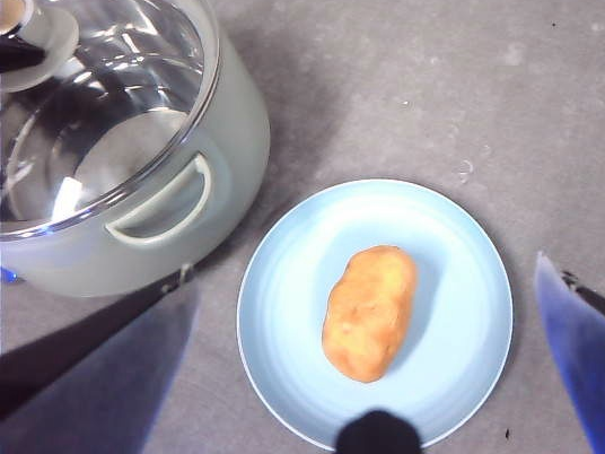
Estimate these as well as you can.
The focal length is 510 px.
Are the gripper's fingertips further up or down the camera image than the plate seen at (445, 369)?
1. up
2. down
1.
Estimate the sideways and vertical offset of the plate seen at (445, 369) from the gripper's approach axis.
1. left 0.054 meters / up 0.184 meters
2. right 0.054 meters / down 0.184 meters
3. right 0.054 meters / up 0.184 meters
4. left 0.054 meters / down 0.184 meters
2.
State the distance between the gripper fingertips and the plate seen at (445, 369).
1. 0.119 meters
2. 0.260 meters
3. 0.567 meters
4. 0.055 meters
2.
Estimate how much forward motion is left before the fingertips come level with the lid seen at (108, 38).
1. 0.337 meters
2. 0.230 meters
1.
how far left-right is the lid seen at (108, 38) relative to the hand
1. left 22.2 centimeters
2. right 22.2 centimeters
1.
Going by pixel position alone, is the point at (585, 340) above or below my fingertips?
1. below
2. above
1.
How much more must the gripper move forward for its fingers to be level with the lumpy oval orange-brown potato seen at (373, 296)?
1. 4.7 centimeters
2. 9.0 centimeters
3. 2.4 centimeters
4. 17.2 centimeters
4.
